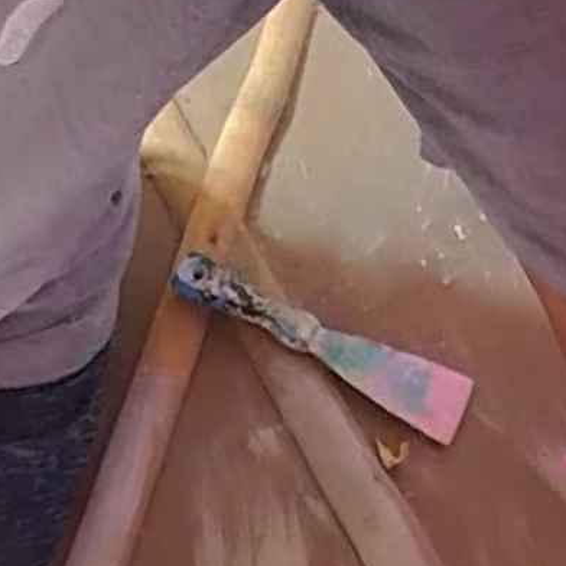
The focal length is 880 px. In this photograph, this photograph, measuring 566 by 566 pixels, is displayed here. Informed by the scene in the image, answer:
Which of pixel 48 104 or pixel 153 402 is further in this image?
pixel 153 402

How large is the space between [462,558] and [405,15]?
390 mm

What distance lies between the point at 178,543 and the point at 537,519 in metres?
0.22

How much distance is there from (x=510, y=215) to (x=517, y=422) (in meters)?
0.34

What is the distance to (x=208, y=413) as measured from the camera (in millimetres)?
568

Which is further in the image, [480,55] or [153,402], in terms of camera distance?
[153,402]

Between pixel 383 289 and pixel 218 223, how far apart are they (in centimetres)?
12.4

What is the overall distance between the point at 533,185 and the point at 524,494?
364 millimetres

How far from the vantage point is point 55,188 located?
0.926 ft

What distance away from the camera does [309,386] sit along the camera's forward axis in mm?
566

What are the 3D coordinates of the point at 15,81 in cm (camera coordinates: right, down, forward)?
(-8.7, -6.6, 28.6)

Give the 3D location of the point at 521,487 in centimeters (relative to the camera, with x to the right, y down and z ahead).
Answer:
(14.8, 12.6, 54.7)

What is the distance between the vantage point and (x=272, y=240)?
24.34 inches

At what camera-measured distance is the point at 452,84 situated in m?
0.23

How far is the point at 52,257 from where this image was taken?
0.44 m

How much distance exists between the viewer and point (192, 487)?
0.55 m

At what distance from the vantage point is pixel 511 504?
542 mm

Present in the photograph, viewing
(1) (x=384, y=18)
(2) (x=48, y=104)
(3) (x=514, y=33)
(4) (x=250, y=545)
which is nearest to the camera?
(3) (x=514, y=33)

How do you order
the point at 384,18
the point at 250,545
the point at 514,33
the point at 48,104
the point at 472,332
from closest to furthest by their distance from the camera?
the point at 514,33 < the point at 384,18 < the point at 48,104 < the point at 250,545 < the point at 472,332

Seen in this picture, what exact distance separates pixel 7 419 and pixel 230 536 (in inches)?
6.30

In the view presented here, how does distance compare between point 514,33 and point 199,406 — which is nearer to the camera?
point 514,33

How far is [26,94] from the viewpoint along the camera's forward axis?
11.21 inches

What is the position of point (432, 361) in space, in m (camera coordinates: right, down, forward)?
(0.098, 0.052, 0.581)
